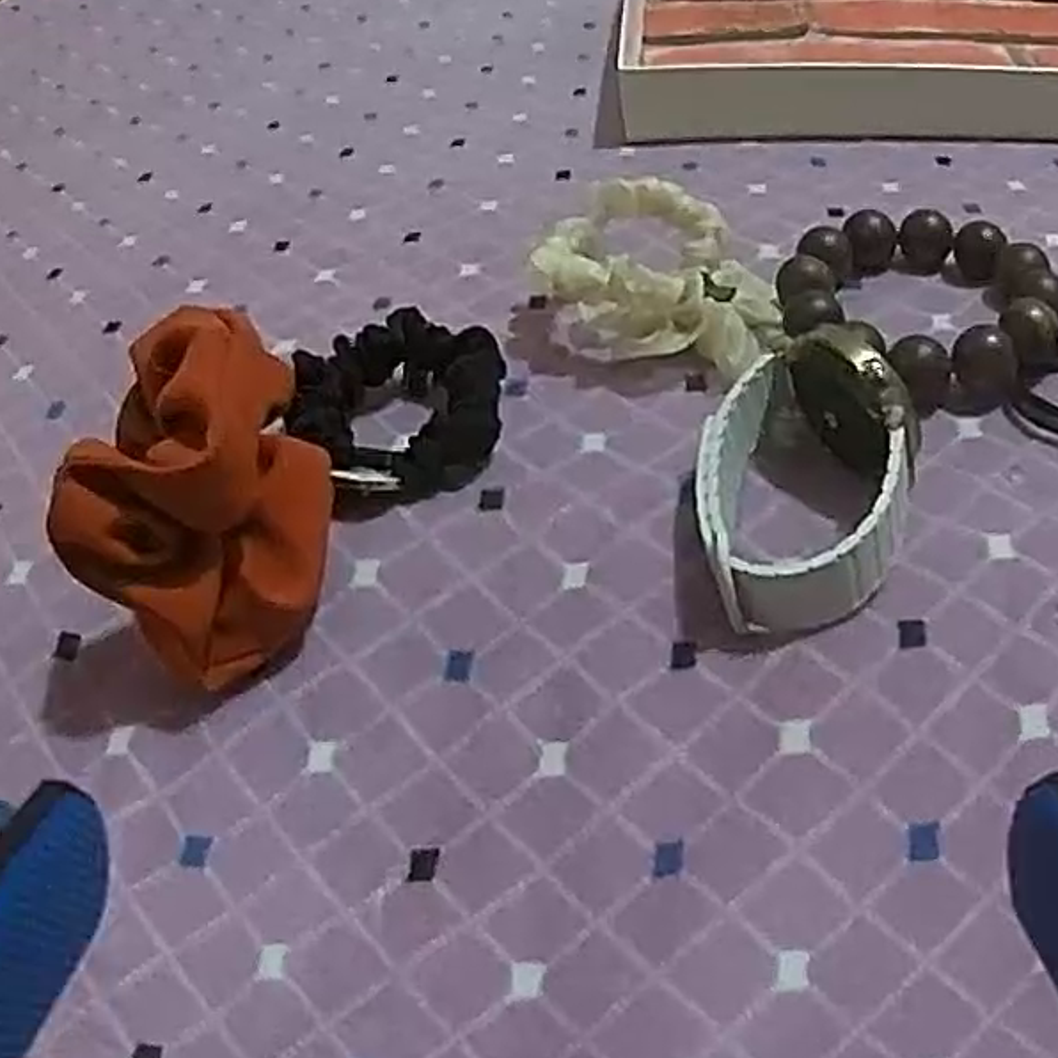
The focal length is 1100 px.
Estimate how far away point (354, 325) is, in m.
0.36
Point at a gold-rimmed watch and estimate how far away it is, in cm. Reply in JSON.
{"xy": [838, 380], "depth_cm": 26.4}
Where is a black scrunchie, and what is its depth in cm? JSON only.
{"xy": [435, 364], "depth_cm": 31.8}
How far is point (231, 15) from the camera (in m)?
0.76
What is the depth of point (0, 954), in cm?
8.3
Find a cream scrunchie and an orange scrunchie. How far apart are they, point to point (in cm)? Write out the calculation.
Cream scrunchie: pixel (622, 309), depth ≈ 32.3 cm
Orange scrunchie: pixel (197, 517), depth ≈ 22.6 cm
Gap in the image plane ≈ 11.2 cm
Depth gap = 32.3 − 22.6 = 9.7 cm
Total distance = √(gap in the image plane² + depth gap²) = √(11.2² + 9.7²) = 14.8 cm
